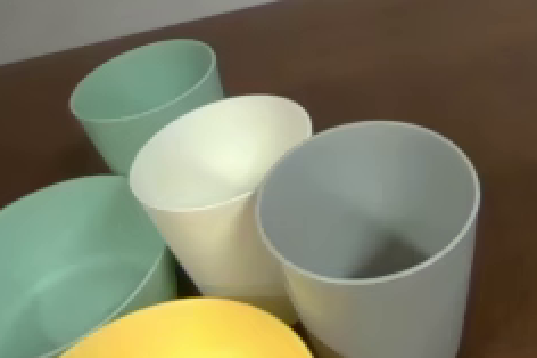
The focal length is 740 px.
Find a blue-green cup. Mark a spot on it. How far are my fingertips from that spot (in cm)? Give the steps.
Where the fingertips would meet: at (298, 354), depth ≈ 9.5 cm
Blue-green cup: at (153, 83), depth ≈ 41.0 cm
Forward = object depth − fingertip depth = 41.0 − 9.5 = 31.5 cm
Right of the fingertips ≈ -8.3 cm
Down from the fingertips ≈ -3.9 cm
Total distance = √(forward² + right² + down²) = √(31.5² + (-8.3)² + (-3.9)²) = 32.8 cm
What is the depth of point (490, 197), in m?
0.358
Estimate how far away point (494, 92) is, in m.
0.433
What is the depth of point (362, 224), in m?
0.294
